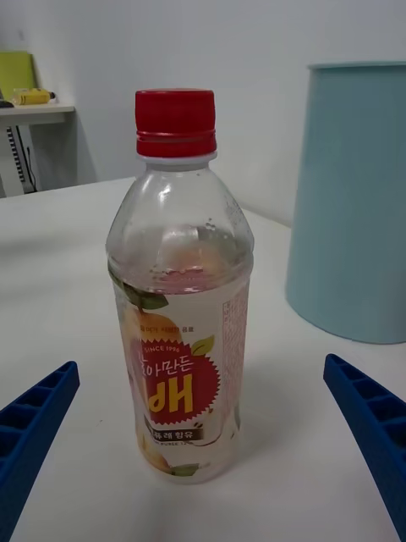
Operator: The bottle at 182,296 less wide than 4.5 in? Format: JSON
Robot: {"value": true}
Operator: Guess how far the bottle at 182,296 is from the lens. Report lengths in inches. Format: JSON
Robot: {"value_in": 5.2}
